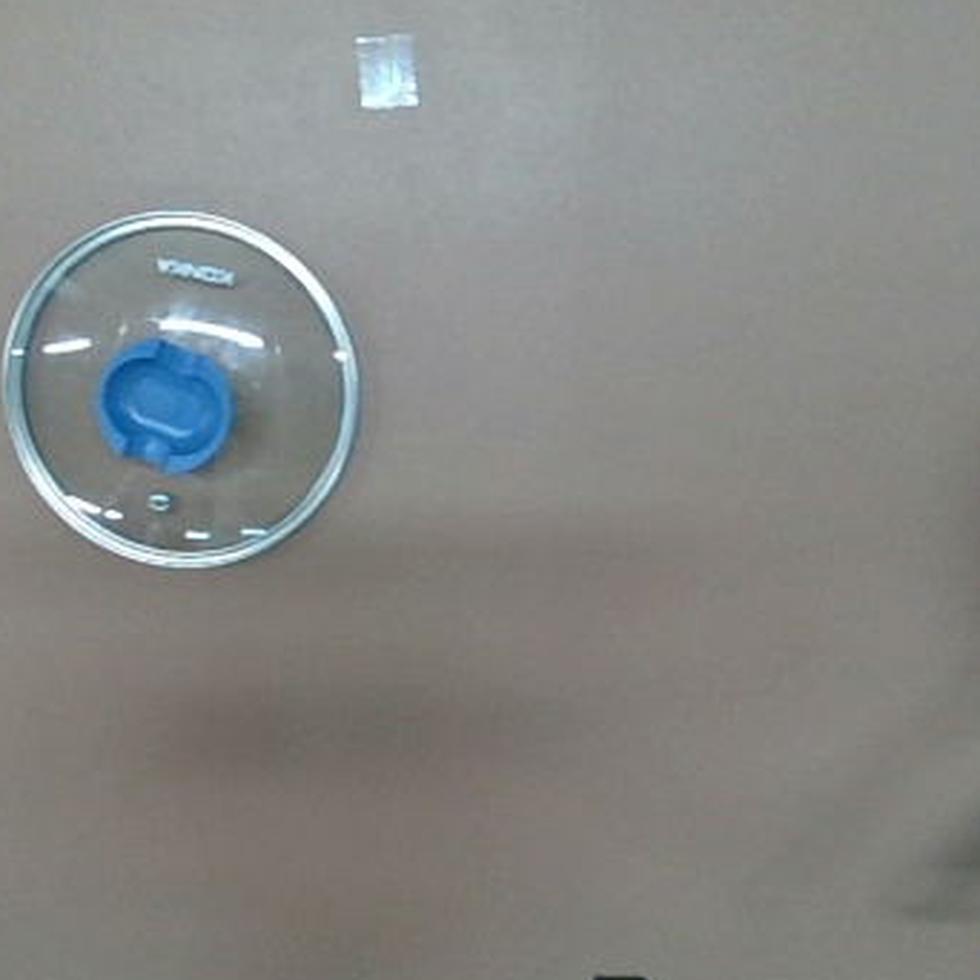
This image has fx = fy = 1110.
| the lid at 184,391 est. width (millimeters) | 172 |
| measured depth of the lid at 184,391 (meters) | 0.501 |
